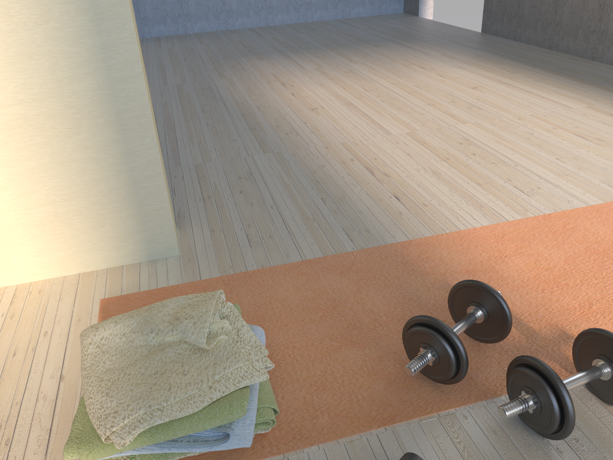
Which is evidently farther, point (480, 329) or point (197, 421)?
point (480, 329)

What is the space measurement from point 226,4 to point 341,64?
2.68 m

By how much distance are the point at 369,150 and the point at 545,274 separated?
4.00 ft

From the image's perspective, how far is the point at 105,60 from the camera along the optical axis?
4.93 feet

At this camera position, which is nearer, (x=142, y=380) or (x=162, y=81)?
(x=142, y=380)

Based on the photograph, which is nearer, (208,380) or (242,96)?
(208,380)

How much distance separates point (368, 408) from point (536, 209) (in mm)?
1174

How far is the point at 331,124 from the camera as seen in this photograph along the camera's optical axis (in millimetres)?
3018

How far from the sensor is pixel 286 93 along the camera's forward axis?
145 inches

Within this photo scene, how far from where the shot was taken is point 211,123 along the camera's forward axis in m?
3.17

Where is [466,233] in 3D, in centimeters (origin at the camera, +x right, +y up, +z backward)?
(56, -1, -186)

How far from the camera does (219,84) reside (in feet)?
13.2

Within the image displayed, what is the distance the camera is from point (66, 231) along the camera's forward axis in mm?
1702

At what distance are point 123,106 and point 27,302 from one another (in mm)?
676

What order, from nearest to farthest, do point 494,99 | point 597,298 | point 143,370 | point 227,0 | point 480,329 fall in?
point 143,370 < point 480,329 < point 597,298 < point 494,99 < point 227,0

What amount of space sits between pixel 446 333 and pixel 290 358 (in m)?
0.41

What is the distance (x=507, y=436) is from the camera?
1.12m

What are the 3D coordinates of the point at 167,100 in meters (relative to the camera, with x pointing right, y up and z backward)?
(-0.97, 0.90, -3.70)

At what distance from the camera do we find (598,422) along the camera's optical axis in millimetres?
1136

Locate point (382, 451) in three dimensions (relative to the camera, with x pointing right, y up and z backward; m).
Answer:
(0.16, -0.46, -1.10)

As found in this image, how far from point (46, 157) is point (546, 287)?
1530mm

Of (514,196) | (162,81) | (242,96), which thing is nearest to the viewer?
(514,196)

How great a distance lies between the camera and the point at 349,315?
1.50 meters
